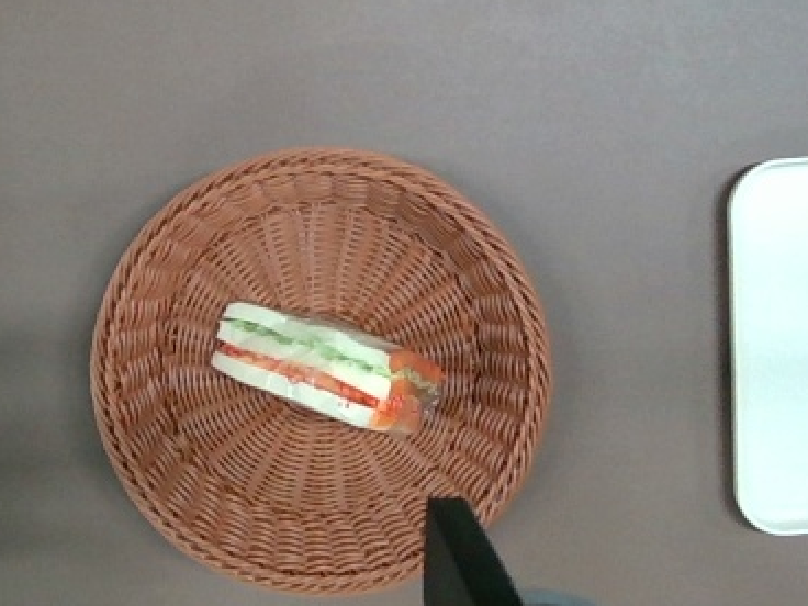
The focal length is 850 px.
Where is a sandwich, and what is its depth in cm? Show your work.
Position in the image: (326, 365)
Opposite edges: (312, 408), (339, 327)
Span in the image = √((339 − 312)² + (408 − 327)²) = 85 px
Actual span ≈ 5.0 cm
Distance = focal length × actual span / span in the image = 850 × 5.0 / 85 = 50.0 cm
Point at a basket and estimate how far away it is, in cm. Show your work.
Position in the image: (301, 506)
Opposite edges: (130, 493), (507, 245)
Span in the image = √((507 − 130)² + (493 − 245)²) = 451 px
Actual span ≈ 29.1 cm
Distance = focal length × actual span / span in the image = 850 × 29.1 / 451 = 54.8 cm
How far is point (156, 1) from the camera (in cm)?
57.7
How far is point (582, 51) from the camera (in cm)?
57.6
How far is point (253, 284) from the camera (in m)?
0.582
